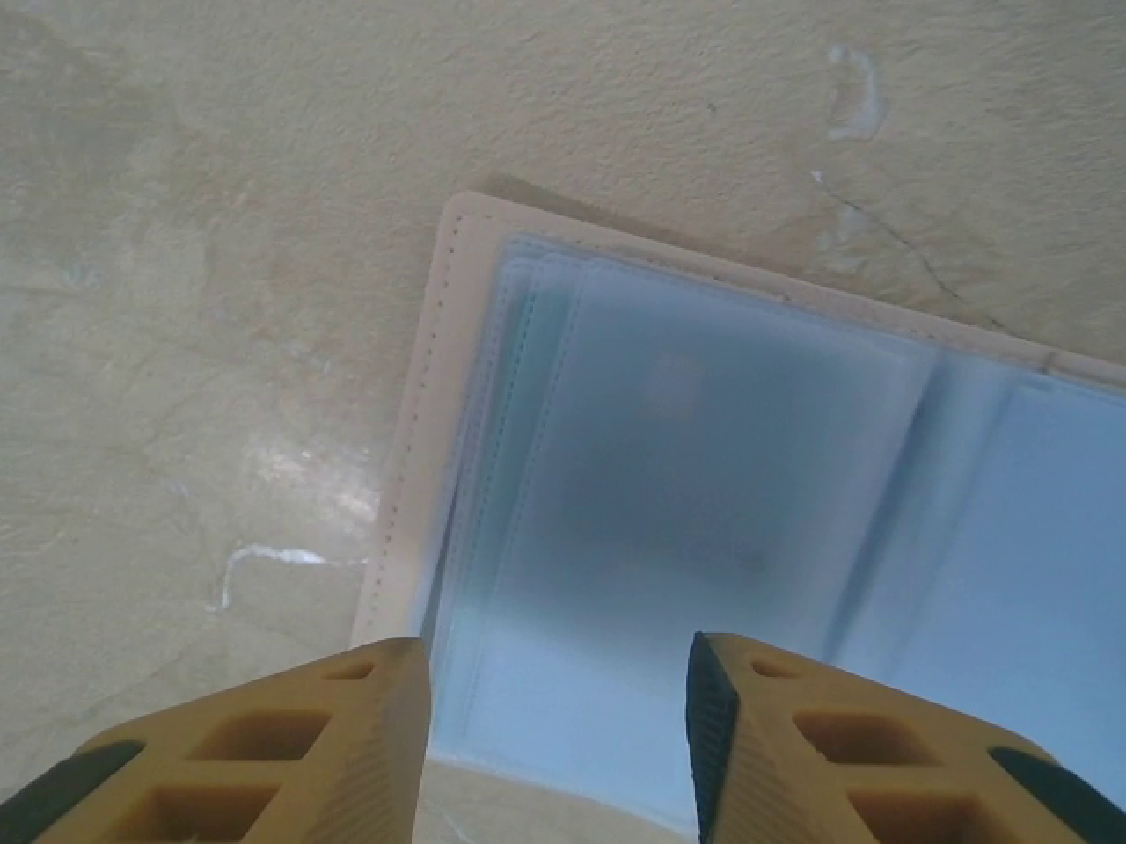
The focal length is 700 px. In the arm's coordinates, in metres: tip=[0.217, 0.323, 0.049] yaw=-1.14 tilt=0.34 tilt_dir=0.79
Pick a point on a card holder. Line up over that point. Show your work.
Card holder: at (704, 440)
Spot straight below the gripper: (587, 579)
Offset right in the image: about 0.020 m
Offset up in the image: about 0.026 m
Image right, in the arm's axes = (cos(yaw), sin(yaw)) = (cos(-1.14), sin(-1.14)) = (0.418, -0.909)
Image up, in the arm's axes = (-sin(yaw), cos(yaw)) = (0.909, 0.418)
Move = offset right * image right + offset up * image up = 0.020 * (0.418, -0.909) + 0.026 * (0.909, 0.418) = (0.032, -0.007) m
Target = tip + move = (0.217, 0.323) + (0.032, -0.007) = (0.249, 0.316) m
Length of the move = sqrt(0.032^2 + (-0.007)^2) = 0.033 m
Lined up already (within 0.02 m)? 0.033 >= 0.02, so no
